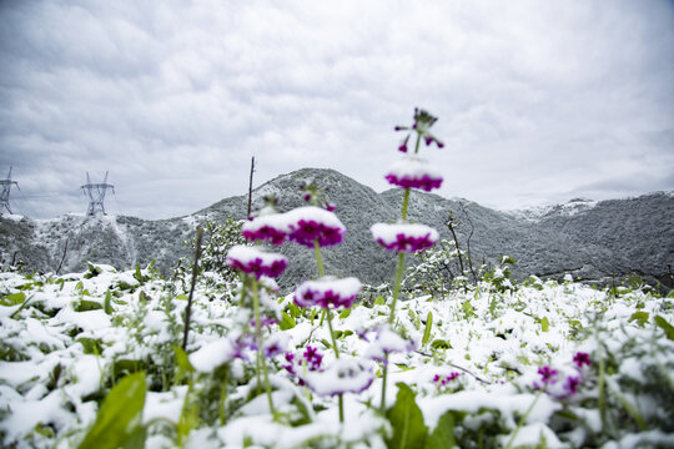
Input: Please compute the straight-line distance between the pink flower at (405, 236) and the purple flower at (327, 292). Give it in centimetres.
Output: 10.2
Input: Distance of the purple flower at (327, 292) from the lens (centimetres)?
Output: 40.6
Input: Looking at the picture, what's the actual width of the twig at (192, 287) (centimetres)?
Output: 0.5
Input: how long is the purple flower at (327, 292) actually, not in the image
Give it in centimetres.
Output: 7.0
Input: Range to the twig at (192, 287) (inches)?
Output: 21.3
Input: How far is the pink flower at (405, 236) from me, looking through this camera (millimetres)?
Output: 418
